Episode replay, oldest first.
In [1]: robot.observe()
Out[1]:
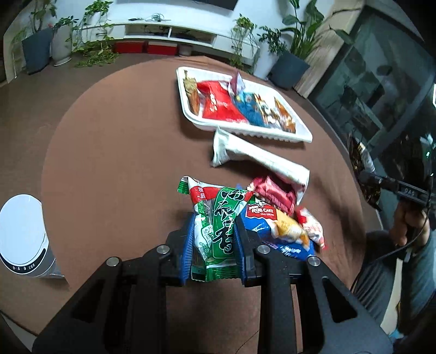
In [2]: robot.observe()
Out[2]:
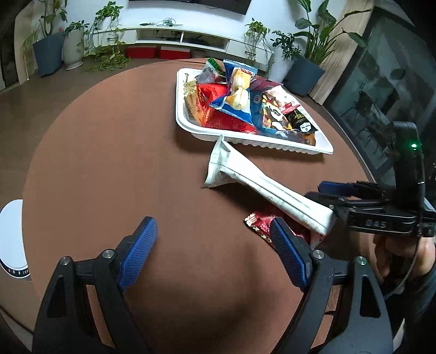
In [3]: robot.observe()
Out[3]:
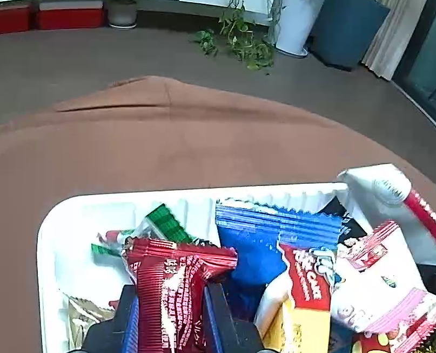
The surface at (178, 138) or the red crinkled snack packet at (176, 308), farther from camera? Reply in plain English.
The surface at (178, 138) sits farther back.
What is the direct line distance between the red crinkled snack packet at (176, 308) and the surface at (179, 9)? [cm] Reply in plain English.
That's roughly 236.5 cm.
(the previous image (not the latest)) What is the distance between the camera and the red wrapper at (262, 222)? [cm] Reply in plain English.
The camera is 17.2 cm from the red wrapper at (262, 222).
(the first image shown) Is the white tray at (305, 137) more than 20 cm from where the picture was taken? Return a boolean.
True
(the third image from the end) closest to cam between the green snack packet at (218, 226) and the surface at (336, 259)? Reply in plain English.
Closer: the green snack packet at (218, 226)
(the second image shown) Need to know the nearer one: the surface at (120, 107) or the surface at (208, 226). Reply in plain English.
The surface at (208, 226), by the look of it.
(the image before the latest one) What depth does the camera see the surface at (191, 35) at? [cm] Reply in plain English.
Estimated at 164.7 cm.
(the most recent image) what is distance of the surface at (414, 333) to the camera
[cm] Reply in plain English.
Estimated at 14.3 cm.
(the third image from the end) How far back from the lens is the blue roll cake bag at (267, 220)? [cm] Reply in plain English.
It's about 12.9 cm away.
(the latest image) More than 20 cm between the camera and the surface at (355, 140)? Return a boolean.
True
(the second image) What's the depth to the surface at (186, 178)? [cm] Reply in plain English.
It's 18.2 cm away.
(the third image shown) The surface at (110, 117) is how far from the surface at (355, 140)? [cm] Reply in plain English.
I get 28.9 cm.
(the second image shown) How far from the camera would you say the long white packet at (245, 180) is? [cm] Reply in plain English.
Looks like 16.3 cm.
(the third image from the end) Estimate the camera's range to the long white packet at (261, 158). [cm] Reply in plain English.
About 22.9 cm.
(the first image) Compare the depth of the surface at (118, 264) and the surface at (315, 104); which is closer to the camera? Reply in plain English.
The closer one is the surface at (118, 264).
